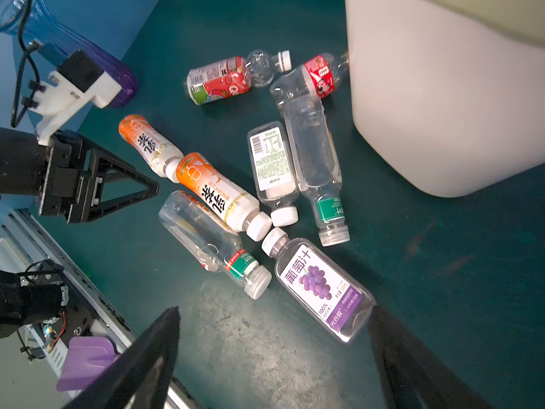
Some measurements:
In terms of distance to the camera, which is greater: the point at [524, 342] or the point at [84, 246]? Format: JSON
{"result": "point at [84, 246]"}
what depth is the point at [468, 303] at
(in cm) Format: JSON
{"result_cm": 28.3}
distance camera the point at [151, 153]
(in cm) Format: JSON
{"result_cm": 41.9}
Distance, the point at [151, 153] to the point at [84, 246], in cm? Format: JSON
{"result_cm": 25.5}
Estimate depth: the point at [105, 298]. (in cm) Format: JSON
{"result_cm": 45.1}
Let me check the distance from the point at [105, 298] to the point at [468, 303]. (in cm) Format: JSON
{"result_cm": 58.2}
Does the point at [298, 339] or the point at [414, 357] sit farther from the camera? Format: JSON
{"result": "point at [298, 339]"}
